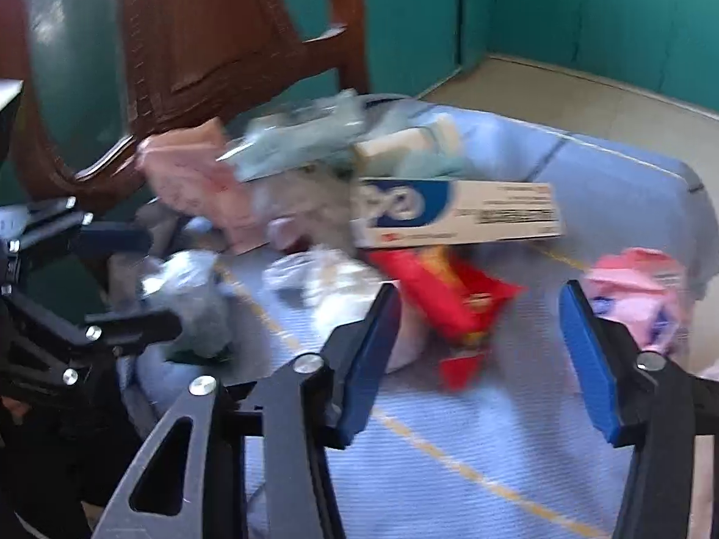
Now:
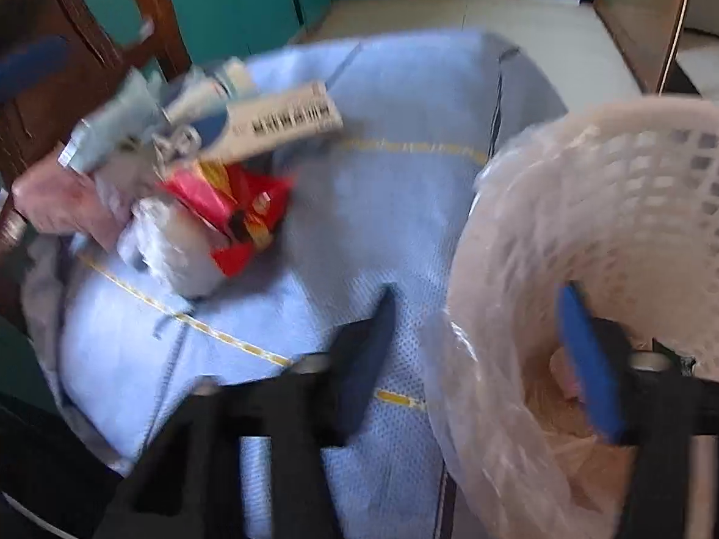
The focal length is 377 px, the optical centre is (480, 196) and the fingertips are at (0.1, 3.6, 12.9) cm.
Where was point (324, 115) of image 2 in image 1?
[551, 225]
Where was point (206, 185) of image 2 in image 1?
[433, 274]
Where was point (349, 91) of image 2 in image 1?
[562, 194]
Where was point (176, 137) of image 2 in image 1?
[391, 196]
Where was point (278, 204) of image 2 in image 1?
[492, 308]
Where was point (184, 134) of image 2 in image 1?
[398, 194]
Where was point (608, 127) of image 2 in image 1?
out of view
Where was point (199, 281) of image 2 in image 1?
[391, 361]
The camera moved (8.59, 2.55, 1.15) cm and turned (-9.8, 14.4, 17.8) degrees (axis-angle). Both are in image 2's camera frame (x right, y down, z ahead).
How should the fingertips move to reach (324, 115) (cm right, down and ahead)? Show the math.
Match in image 1: (551, 225)
Lens distortion: too large to triangulate
Depth ≈ 23.3 cm
Right of the camera ≈ -10.5 cm
Down from the camera ≈ -5.4 cm
Offset = (right, down, depth) − fingertips = (-10.5, -5.4, 23.3) − (0.1, 3.6, 12.9) = (-10.6, -9.0, 10.4) cm
Between the fingers? no
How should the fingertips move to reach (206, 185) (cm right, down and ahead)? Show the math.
Match in image 1: (433, 274)
Lens distortion: too large to triangulate
Depth ≈ 14.7 cm
Right of the camera ≈ -13.3 cm
Down from the camera ≈ -0.5 cm
Offset = (right, down, depth) − fingertips = (-13.3, -0.5, 14.7) − (0.1, 3.6, 12.9) = (-13.4, -4.1, 1.8) cm
Between the fingers? no
